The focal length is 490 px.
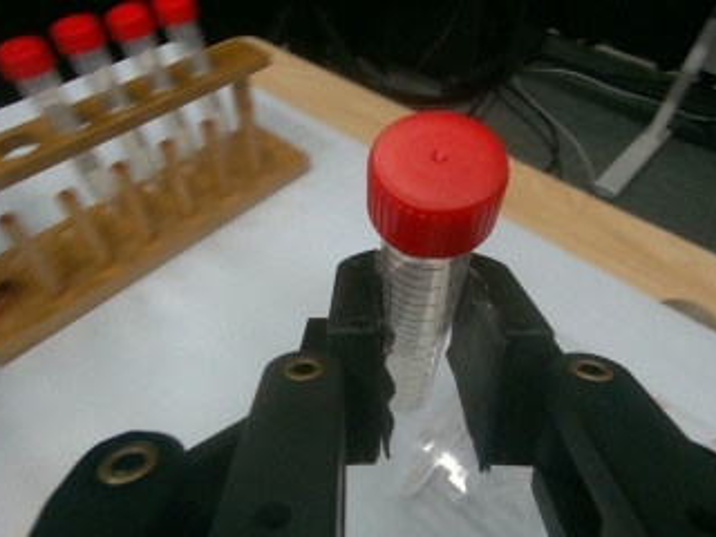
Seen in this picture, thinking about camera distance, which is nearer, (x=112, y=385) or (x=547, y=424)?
(x=547, y=424)

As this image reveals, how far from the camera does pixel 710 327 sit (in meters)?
0.321

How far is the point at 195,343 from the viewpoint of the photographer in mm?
284

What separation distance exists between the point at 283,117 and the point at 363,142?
76 millimetres

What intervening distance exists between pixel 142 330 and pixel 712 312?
0.376 meters

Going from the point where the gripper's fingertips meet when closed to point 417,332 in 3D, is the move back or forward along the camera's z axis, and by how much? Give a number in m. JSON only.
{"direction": "back", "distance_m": 0.025}

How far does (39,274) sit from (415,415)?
21.9 centimetres

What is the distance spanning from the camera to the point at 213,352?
0.281m

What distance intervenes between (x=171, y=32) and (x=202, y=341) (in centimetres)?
18.5

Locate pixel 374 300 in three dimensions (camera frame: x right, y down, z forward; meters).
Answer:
(0.003, 0.005, 0.082)

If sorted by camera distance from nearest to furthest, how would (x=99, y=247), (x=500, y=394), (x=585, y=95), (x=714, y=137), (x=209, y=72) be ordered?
(x=500, y=394)
(x=99, y=247)
(x=209, y=72)
(x=714, y=137)
(x=585, y=95)

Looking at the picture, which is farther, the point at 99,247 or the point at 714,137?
the point at 714,137

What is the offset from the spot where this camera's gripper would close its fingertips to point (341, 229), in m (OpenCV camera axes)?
(-0.023, -0.034, 0.235)

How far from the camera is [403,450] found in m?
0.246

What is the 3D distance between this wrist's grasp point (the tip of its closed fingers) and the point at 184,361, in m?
0.203

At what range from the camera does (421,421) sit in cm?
25.6

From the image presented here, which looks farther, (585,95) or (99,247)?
(585,95)

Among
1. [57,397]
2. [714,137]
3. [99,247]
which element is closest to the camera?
[57,397]

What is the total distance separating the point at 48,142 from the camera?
10.47 inches

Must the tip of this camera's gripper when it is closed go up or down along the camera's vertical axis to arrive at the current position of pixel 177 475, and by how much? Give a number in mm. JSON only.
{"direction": "down", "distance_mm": 18}

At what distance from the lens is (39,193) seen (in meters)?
0.365

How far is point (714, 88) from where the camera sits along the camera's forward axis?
5.405 feet

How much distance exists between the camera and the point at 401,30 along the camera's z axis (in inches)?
56.54

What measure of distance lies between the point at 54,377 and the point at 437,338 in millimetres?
258

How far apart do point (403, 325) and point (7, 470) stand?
0.247 meters

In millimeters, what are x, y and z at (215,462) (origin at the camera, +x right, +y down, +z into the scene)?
(-19, 26, 66)

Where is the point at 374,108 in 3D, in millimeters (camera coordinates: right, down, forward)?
(17, -161, 488)
